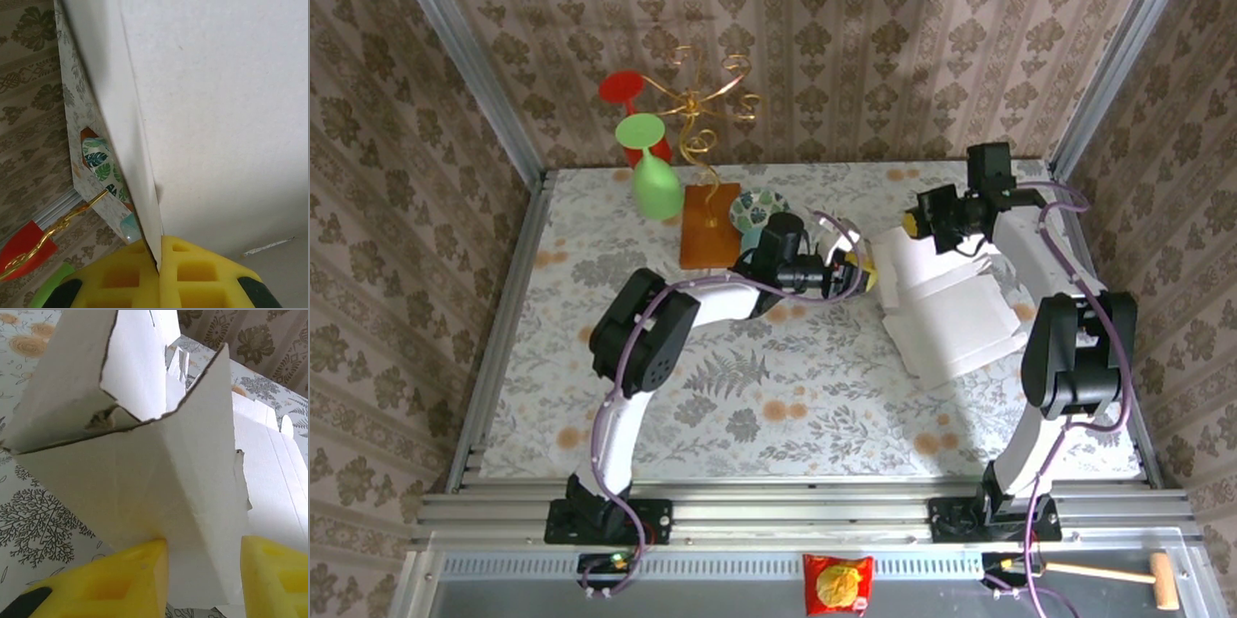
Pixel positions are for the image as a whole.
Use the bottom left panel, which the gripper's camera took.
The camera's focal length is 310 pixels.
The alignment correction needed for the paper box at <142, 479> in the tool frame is 0.6 inches to the left and 1.4 inches up.
